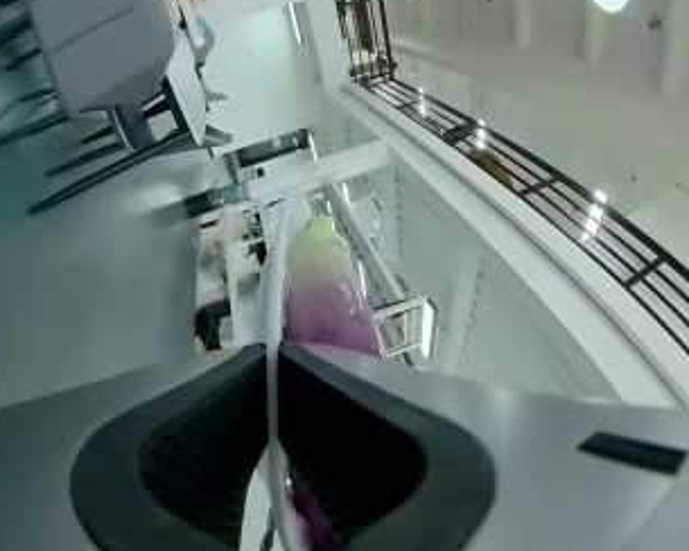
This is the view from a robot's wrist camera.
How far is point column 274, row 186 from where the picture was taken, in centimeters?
The depth is 384.3 centimeters.

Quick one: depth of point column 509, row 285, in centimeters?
279.2 centimeters, roughly.

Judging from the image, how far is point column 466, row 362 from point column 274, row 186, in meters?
It's about 3.466 meters.

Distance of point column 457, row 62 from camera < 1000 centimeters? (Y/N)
Y

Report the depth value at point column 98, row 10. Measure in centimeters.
Around 54.4 centimeters.

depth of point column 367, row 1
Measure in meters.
The camera is 4.754 meters from point column 367, row 1.

